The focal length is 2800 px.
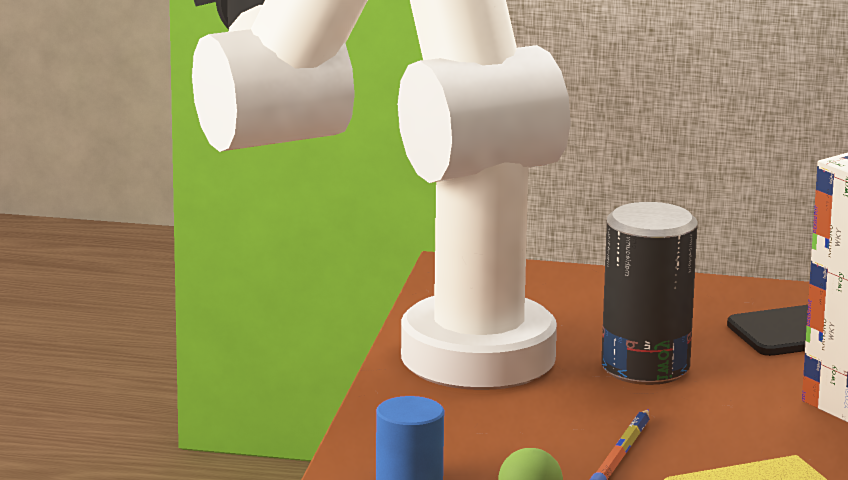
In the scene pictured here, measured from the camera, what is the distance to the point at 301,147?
138.75 inches

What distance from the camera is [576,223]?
2423 mm

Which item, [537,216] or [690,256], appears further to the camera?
[537,216]

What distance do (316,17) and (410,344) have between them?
0.251 metres

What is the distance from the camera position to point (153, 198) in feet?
14.717

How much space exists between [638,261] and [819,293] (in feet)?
0.432

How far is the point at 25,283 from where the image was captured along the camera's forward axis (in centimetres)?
425.7

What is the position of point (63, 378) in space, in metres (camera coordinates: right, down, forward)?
(-0.505, 0.194, 3.925)

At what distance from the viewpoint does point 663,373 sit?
6.730 ft

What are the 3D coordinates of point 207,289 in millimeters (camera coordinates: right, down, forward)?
(-280, 64, 3618)

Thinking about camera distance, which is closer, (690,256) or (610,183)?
(690,256)

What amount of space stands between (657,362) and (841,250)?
6.61 inches

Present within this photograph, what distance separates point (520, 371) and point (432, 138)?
186 millimetres

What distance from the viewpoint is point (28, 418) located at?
149.51 inches

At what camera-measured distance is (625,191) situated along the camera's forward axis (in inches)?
94.66

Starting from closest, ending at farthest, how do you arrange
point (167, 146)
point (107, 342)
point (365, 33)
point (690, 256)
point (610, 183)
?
point (690, 256)
point (610, 183)
point (365, 33)
point (107, 342)
point (167, 146)

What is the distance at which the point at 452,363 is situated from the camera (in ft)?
6.683

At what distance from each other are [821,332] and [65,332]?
7.320 ft

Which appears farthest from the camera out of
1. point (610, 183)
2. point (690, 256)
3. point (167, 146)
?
point (167, 146)

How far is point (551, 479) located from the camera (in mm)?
1838

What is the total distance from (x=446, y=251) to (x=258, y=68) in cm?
19.5

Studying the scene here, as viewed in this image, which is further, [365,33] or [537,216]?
[365,33]

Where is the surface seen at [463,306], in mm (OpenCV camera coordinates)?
(29, 49, 2046)
